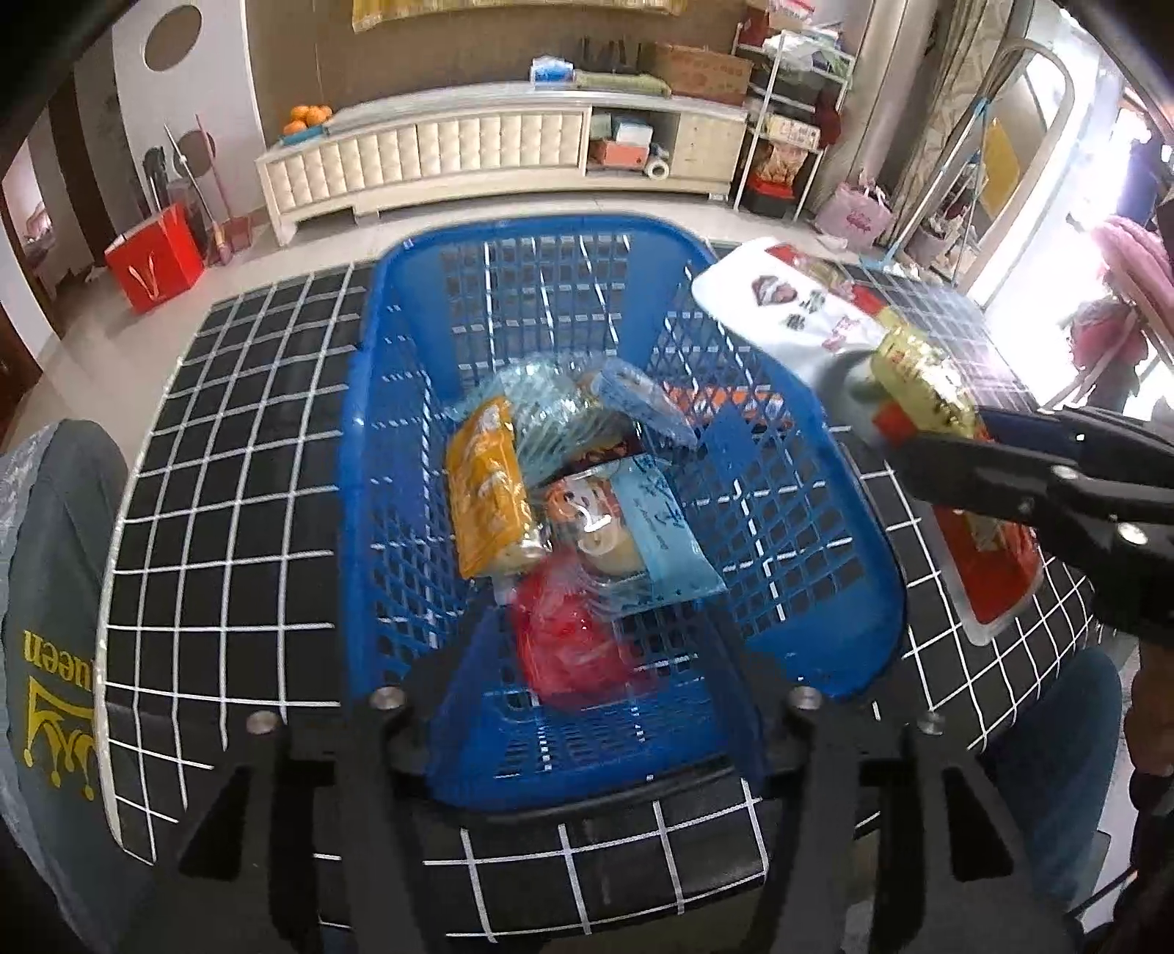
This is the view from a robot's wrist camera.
width check, the blurred red packet located at (566, 646) vs 0.024 m: is it wider
(yes/no)
yes

Report the depth value at the black grid-patterned table located at (243, 412). In m, please. Digits only.
0.288

Nearer to camera: the white cabinet located at (478, 155), or the blurred red packet located at (566, 646)?
blurred red packet

